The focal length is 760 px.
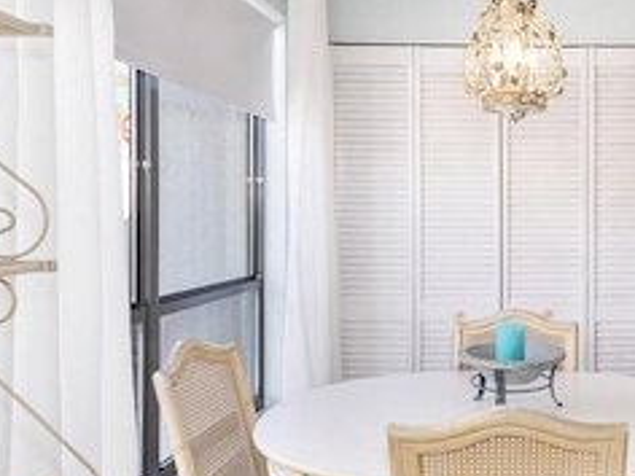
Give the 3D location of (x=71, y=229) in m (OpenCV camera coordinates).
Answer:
(-0.40, -0.02, 1.50)

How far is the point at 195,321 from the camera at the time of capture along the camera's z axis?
2.93 meters

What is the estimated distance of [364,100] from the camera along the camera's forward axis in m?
3.60

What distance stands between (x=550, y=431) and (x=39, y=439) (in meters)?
0.87

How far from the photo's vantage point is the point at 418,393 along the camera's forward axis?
2.35 metres

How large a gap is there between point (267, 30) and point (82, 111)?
6.06 ft

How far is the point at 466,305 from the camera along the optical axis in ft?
11.6

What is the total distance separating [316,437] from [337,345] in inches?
59.3

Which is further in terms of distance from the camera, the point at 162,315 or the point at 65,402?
the point at 162,315

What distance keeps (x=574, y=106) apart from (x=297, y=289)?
148 centimetres

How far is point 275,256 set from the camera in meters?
3.38

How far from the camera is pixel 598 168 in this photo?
3321 millimetres

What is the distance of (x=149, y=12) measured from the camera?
230cm

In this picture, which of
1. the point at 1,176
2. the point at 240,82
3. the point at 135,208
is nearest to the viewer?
the point at 1,176

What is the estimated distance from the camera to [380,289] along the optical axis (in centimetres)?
362

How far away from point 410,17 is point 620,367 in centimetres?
189

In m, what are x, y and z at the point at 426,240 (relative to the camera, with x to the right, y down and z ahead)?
(0.52, 0.01, 3.55)

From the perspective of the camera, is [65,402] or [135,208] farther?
[135,208]

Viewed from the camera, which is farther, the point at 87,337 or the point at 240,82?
the point at 240,82

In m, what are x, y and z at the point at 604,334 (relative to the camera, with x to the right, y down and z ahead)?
(1.31, 0.45, 3.33)

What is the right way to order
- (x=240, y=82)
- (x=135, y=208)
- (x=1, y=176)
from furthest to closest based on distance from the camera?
(x=240, y=82) → (x=135, y=208) → (x=1, y=176)

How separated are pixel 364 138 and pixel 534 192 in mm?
829

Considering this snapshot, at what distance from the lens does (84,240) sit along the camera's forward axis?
4.97ft
